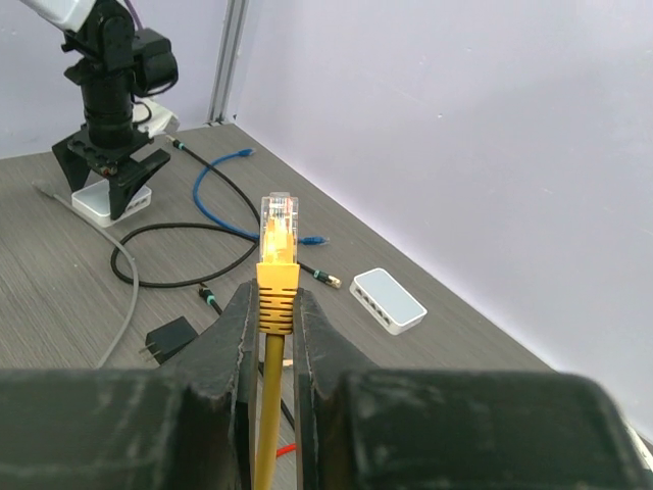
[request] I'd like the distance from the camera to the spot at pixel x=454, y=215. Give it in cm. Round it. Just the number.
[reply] 75
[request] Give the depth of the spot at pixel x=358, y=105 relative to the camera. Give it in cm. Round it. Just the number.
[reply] 80
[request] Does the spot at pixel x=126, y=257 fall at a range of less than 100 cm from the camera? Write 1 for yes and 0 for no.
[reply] 1
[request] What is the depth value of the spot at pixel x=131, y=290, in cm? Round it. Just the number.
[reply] 55
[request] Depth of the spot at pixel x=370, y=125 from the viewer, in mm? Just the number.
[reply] 798
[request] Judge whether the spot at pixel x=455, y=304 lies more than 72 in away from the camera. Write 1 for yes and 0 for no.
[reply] 0
